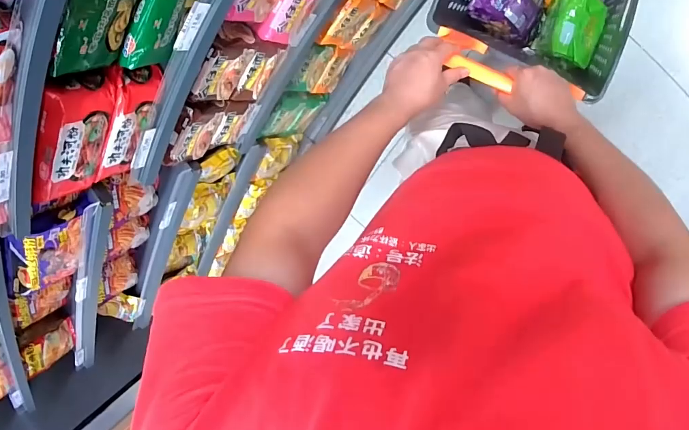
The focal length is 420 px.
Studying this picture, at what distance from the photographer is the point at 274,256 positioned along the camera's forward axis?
0.364 meters

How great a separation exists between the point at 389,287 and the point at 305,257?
0.131m

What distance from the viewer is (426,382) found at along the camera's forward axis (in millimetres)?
210

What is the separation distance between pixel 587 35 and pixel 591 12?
0.207 ft

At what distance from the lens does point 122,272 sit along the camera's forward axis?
123.4 cm

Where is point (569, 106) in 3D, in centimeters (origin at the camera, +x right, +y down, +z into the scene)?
(28.8, -14.3, 47.7)

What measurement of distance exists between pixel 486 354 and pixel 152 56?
72.2cm

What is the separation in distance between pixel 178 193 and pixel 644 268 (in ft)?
3.492

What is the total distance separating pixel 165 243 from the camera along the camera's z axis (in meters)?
1.168

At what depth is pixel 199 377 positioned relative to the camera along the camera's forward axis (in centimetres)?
24.3

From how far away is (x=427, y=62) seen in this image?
0.506m

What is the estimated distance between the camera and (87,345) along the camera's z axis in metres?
1.146

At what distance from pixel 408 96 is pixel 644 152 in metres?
1.075

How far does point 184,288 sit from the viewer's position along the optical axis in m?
0.309

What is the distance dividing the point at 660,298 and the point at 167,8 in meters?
0.780

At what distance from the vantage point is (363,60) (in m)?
1.336

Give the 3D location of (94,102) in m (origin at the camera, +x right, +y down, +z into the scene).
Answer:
(-0.455, -0.189, 0.632)

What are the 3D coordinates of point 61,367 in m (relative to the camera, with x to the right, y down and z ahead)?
(-1.035, 0.527, 1.164)
